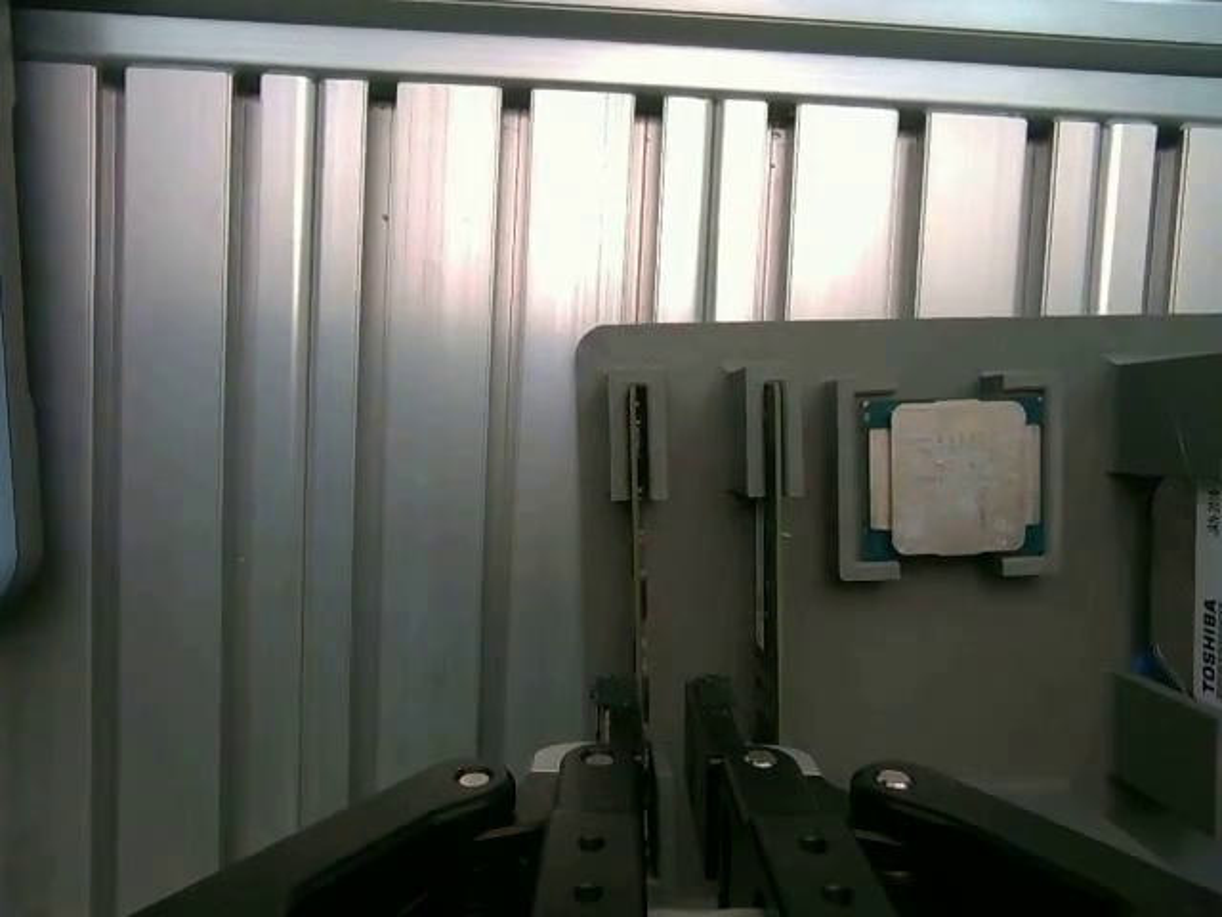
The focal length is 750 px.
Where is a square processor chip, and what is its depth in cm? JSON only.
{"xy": [953, 480], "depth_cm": 21.0}
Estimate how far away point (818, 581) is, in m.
0.223
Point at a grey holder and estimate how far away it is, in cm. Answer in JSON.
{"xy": [915, 667], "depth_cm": 22.5}
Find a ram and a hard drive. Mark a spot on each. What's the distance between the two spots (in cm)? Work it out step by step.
Ram: at (638, 556), depth ≈ 20.7 cm
Hard drive: at (1192, 610), depth ≈ 20.3 cm
Gap across the image ≈ 15.2 cm
Depth gap = 20.7 − 20.3 = 0.4 cm
Straight-line distance = √(gap across the image² + depth gap²) = √(15.2² + 0.4²) = 15.2 cm
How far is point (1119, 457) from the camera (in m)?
0.222
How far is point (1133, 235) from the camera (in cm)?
22.9
